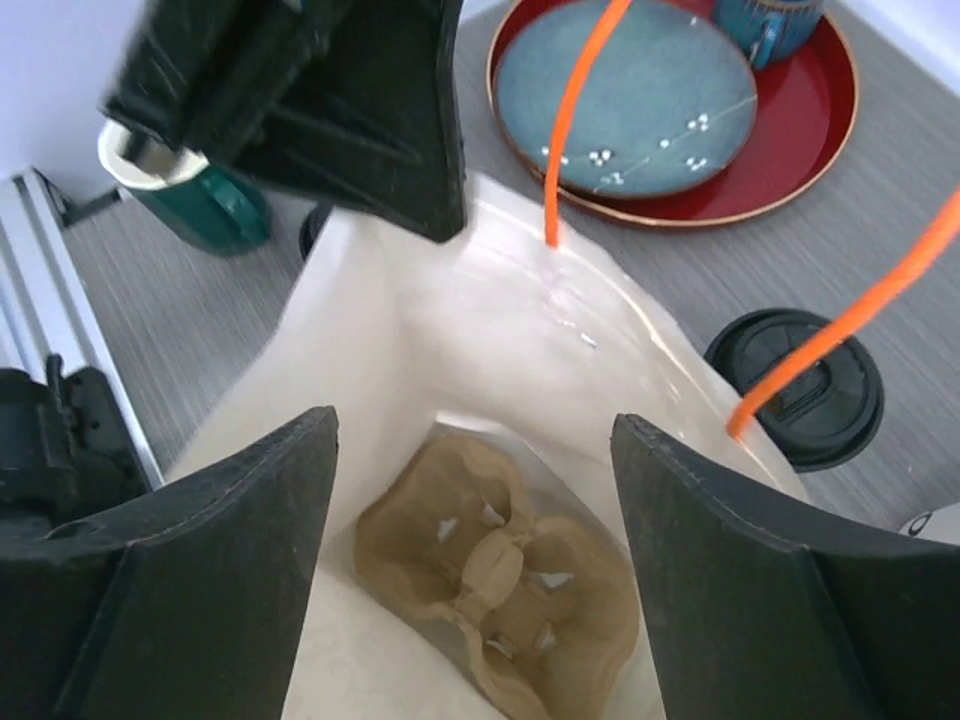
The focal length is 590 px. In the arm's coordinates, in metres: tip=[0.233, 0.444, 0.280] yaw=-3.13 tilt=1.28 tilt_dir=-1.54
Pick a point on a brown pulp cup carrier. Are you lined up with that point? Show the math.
Brown pulp cup carrier: at (455, 548)
Spot straight below the gripper: (495, 530)
Gap right in the image: about -0.027 m
Gap up in the image: about -0.007 m
Image right, in the arm's axes = (cos(yaw), sin(yaw)) = (cos(-3.13), sin(-3.13)) = (-1.000, -0.012)
Image up, in the arm's axes = (-sin(yaw), cos(yaw)) = (0.012, -1.000)
Move = gap right * image right + gap up * image up = -0.027 * (-1.000, -0.012) + (-0.007) * (0.012, -1.000) = (0.027, 0.007) m
New position = tip + move = (0.233, 0.444) + (0.027, 0.007) = (0.260, 0.451) m
Distance to move = sqrt(0.027^2 + 0.007^2) = 0.028 m
Lined up (within 0.02 m)? 0.028 >= 0.02, so no
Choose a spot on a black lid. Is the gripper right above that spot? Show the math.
Black lid: at (825, 416)
Spot straight below the gripper: (495, 530)
Gap right in the image: about 0.163 m
Gap up in the image: about 0.045 m
Image right, in the arm's axes = (cos(yaw), sin(yaw)) = (cos(-3.13), sin(-3.13)) = (-1.000, -0.012)
Image up, in the arm's axes = (-sin(yaw), cos(yaw)) = (0.012, -1.000)
Move = gap right * image right + gap up * image up = 0.163 * (-1.000, -0.012) + 0.045 * (0.012, -1.000) = (-0.162, -0.047) m
New position = tip + move = (0.233, 0.444) + (-0.162, -0.047) = (0.071, 0.397) m
Distance to move = sqrt((-0.162)^2 + (-0.047)^2) = 0.169 m
Lined up (within 0.02 m)? 0.169 >= 0.02, so no
